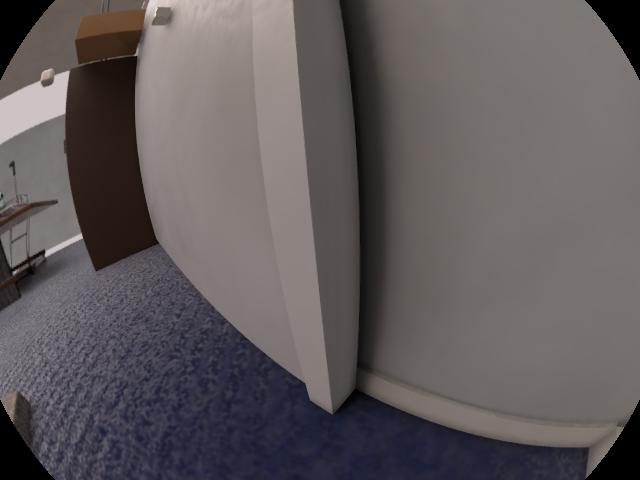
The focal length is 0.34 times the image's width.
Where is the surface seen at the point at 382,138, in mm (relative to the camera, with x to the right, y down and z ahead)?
(65, -106, 202)

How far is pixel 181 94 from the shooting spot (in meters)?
0.31

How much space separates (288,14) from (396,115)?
0.473ft

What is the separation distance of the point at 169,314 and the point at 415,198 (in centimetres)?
84.9

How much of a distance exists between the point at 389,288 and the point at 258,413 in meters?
0.38

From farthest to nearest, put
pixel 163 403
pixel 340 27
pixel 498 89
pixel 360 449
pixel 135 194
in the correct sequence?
pixel 135 194 → pixel 163 403 → pixel 360 449 → pixel 340 27 → pixel 498 89

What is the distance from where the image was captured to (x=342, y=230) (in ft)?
0.73

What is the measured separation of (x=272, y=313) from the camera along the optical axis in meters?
0.32

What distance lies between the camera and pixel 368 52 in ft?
0.55

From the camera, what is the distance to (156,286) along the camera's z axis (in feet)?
2.67

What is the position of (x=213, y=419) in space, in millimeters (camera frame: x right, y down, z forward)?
(-227, 382, 306)

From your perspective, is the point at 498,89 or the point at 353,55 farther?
the point at 353,55

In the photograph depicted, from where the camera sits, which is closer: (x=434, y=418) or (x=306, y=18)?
(x=306, y=18)

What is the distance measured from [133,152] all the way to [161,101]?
3.730ft

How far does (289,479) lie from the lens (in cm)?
20.0

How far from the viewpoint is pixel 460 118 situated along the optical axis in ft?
0.47

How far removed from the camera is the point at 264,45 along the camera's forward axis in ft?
0.46

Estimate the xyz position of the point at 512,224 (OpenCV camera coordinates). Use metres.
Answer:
(0.179, -0.014, 0.144)

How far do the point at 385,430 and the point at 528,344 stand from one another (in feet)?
0.98

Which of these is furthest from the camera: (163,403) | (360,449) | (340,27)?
(163,403)

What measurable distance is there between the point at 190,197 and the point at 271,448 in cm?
54.2

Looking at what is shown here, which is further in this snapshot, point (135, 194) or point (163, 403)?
point (135, 194)

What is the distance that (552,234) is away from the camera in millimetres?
115
